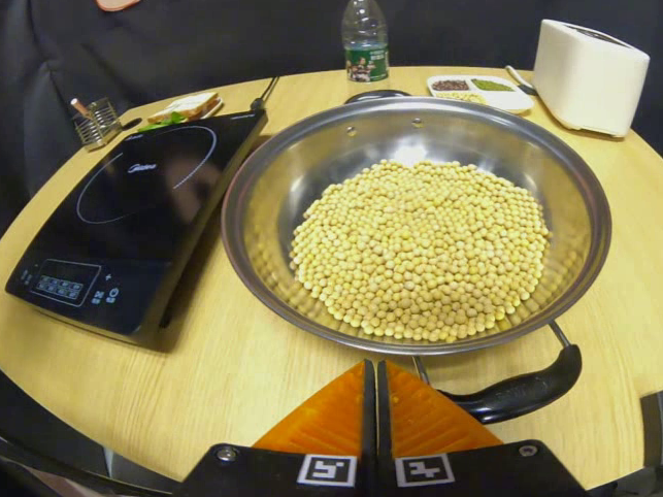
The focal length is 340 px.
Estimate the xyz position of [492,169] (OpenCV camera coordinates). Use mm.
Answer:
(149, -82, 273)

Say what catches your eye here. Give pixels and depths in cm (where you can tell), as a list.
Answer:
- sandwich (183, 108): 49.7 cm
- small metal holder (96, 122)
- water bottle (363, 36)
- white boxy appliance (589, 89): 29.5 cm
- black induction cooktop (143, 206): 28.0 cm
- wide steel pot (329, 154): 29.7 cm

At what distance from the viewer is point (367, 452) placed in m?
0.082

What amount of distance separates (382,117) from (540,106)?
378 millimetres

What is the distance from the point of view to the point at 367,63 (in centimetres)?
38.4

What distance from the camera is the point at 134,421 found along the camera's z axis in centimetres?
18.4

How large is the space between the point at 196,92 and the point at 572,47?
85.2 cm

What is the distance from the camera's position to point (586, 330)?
185 mm

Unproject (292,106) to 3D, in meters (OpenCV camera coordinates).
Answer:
(-0.077, -0.286, 0.540)

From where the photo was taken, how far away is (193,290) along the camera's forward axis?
264 mm

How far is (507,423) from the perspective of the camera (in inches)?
6.18

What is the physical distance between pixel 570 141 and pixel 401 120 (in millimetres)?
284

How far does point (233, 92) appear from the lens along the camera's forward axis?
662 mm

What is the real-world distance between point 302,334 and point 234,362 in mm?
55

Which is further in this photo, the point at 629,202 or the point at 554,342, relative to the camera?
the point at 629,202

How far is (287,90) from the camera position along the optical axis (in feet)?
2.001

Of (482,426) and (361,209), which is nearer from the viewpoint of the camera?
(482,426)

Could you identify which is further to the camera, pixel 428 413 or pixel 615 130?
pixel 615 130
